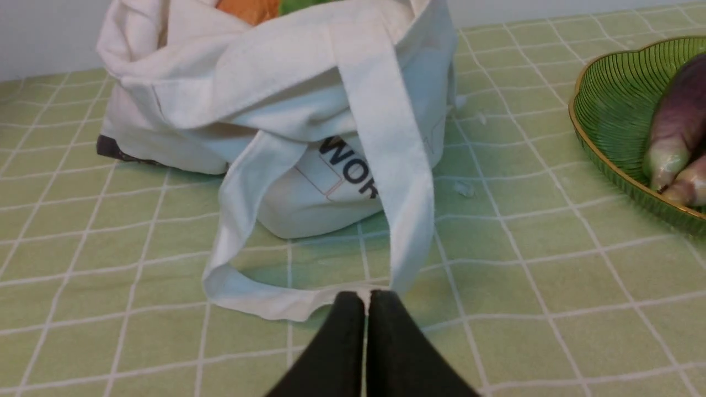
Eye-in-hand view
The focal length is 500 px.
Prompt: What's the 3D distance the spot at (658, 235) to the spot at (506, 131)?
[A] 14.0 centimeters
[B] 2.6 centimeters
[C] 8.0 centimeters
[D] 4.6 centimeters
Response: A

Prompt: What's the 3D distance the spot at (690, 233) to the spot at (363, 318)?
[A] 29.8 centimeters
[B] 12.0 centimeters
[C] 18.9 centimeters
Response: A

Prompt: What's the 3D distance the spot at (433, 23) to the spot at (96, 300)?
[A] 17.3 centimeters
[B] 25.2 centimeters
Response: B

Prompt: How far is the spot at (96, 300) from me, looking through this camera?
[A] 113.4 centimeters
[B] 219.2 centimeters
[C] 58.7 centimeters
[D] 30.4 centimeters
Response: D

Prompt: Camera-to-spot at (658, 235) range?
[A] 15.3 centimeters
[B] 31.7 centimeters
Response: B

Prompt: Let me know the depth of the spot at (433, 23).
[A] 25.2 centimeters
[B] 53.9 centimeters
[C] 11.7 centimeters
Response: A

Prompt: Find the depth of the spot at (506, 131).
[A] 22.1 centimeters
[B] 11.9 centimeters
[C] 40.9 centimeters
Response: C

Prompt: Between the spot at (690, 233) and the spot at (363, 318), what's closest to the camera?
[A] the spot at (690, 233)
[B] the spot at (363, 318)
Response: B

